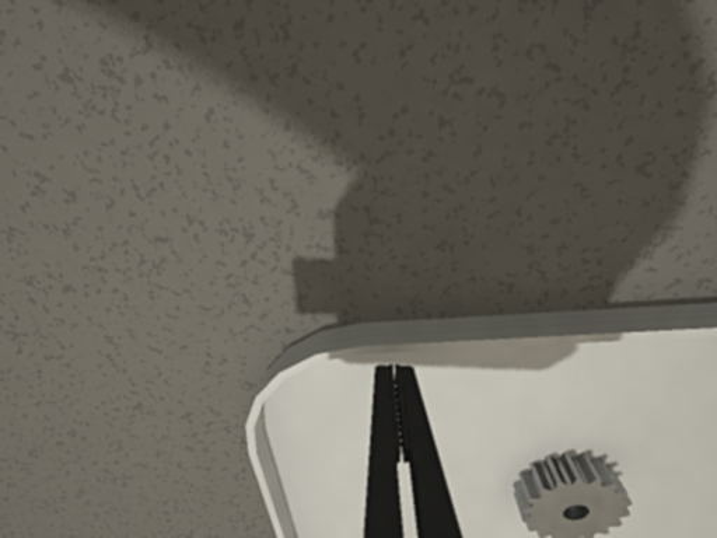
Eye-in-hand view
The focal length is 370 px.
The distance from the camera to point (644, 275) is 13 cm.
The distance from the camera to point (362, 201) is 12 cm.
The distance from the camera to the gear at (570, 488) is 15 cm.
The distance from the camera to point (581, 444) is 16 cm.
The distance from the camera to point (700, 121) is 10 cm.
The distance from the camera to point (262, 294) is 14 cm.
